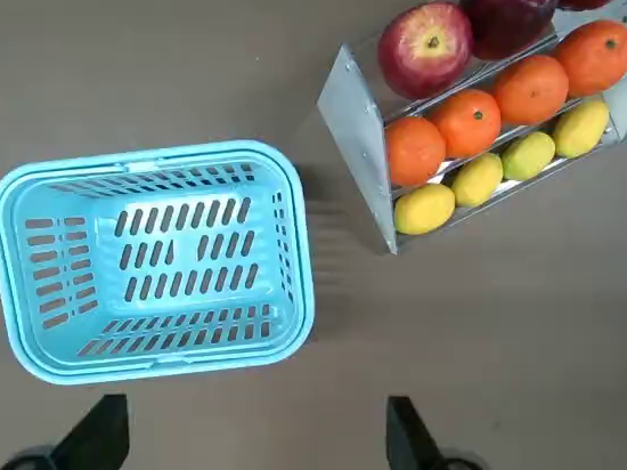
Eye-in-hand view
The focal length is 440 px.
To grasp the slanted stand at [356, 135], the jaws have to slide right.
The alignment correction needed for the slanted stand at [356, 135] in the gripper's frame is 0.084 m right and 0.146 m up.
